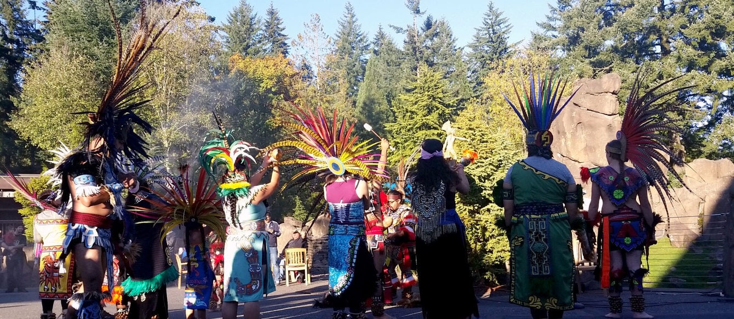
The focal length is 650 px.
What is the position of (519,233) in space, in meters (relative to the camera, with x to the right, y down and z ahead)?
(1.47, 0.72, 6.33)

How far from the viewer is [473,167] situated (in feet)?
36.8

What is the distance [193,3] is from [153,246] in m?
27.9

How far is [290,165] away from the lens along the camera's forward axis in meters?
8.20

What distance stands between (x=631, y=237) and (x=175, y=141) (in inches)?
1033

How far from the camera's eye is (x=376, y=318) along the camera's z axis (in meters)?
7.68

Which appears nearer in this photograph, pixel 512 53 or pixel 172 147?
pixel 172 147

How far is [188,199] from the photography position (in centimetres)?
725

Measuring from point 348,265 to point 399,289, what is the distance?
18.8 ft

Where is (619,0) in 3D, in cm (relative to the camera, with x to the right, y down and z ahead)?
(1708, -1074, 4431)

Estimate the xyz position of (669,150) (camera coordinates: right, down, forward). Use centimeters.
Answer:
(365, -11, 790)

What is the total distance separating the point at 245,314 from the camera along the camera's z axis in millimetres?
6344

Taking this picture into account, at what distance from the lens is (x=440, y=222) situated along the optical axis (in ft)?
20.7

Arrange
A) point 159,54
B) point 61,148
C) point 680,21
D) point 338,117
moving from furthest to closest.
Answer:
point 338,117, point 680,21, point 159,54, point 61,148

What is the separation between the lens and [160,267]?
23.5 ft

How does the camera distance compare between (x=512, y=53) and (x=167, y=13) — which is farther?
(x=512, y=53)

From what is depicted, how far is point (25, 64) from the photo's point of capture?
122ft

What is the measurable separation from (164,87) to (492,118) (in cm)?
1909

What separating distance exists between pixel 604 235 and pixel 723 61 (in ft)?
100.0

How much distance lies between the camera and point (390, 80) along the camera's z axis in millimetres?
62031

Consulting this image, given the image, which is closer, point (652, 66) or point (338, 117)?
point (652, 66)

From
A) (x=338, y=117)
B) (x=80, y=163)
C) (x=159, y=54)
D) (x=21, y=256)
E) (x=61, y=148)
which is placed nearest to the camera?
(x=80, y=163)

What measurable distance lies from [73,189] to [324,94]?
40808 millimetres
